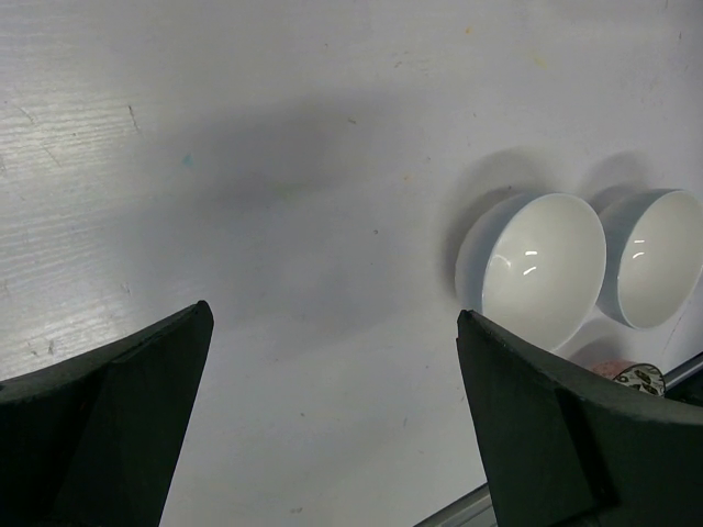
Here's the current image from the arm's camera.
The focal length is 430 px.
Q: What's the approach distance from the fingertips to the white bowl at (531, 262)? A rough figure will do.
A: 14 cm
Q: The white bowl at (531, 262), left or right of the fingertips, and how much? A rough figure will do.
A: 15 cm to the right
